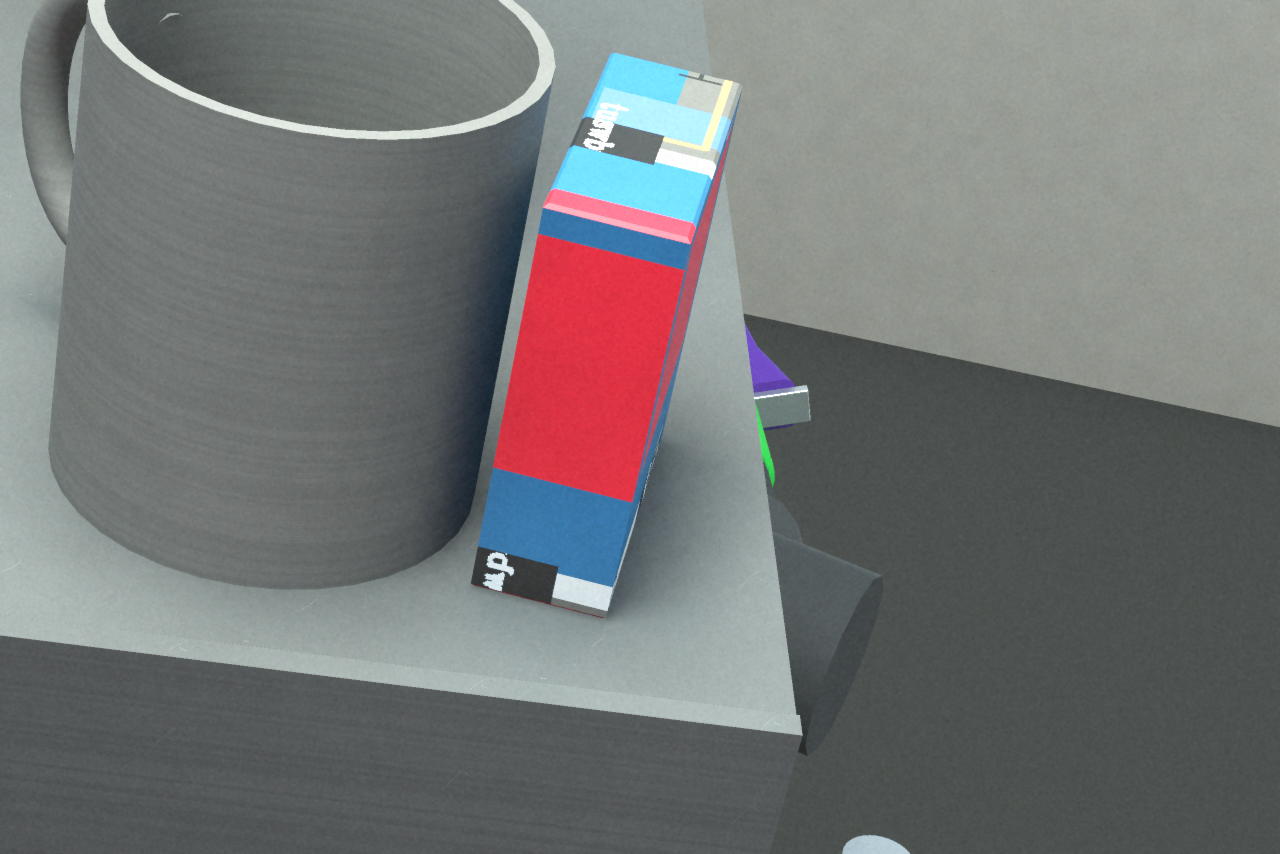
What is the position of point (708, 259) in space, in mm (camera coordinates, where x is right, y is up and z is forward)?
(17, 41, 683)

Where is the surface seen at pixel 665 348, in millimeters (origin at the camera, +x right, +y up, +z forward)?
(5, 15, 516)

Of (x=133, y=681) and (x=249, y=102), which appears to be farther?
(x=249, y=102)

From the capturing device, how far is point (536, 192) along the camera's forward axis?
695 millimetres

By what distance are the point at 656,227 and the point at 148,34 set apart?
0.377 ft

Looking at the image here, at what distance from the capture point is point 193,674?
0.517 m

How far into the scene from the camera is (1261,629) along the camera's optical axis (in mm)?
3516

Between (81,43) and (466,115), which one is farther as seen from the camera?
(81,43)

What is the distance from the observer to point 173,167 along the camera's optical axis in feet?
1.624

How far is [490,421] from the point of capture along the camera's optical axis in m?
0.603

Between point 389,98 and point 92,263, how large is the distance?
8.1cm

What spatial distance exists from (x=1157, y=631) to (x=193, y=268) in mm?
3066

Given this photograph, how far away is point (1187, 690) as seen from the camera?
3375 mm

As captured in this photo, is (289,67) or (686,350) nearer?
(289,67)

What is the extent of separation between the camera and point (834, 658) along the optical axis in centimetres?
131.7

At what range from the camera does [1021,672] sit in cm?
334.1

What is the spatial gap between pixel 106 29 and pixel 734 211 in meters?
3.372
